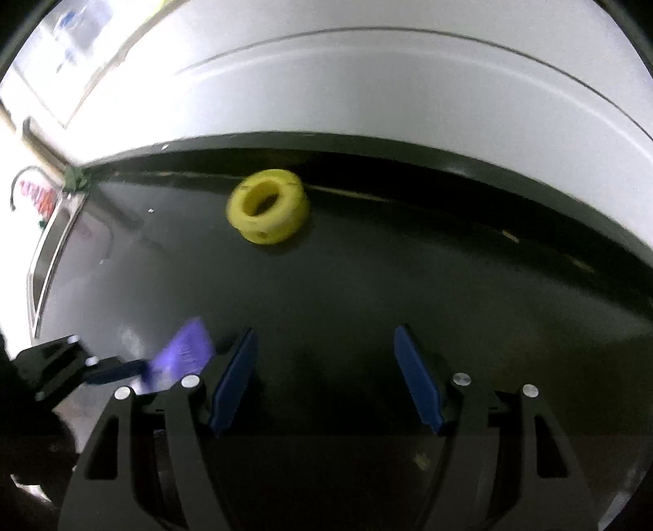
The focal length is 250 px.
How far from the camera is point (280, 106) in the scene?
149mm

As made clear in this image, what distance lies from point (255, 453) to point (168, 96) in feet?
0.949

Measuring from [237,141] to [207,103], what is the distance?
48 millimetres

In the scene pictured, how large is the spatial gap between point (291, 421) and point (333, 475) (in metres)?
0.042

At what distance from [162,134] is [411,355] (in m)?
0.318

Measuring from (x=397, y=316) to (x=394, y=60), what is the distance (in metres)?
0.137

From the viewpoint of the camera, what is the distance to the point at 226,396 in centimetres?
7.4

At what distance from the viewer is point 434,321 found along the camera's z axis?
0.126 metres

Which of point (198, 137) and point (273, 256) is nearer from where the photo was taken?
point (273, 256)

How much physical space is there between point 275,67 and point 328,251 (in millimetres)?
124

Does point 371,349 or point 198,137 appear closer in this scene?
point 371,349

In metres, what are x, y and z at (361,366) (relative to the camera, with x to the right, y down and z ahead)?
(0.019, 0.054, 0.127)

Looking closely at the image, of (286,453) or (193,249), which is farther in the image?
(193,249)

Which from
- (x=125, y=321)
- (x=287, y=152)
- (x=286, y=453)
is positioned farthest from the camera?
(x=125, y=321)

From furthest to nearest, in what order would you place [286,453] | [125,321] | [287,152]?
[125,321] > [287,152] > [286,453]

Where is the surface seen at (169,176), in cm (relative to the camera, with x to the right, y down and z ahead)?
(-19.0, -10.9, 24.8)

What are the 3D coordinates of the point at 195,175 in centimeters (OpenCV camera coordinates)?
(-14.0, -9.6, 22.9)

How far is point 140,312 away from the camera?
179 mm

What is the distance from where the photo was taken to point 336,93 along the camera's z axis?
125 mm

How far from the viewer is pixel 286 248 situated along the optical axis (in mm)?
165

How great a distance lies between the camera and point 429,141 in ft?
0.430

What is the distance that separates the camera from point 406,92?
0.107 m

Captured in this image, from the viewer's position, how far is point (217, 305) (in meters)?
0.161
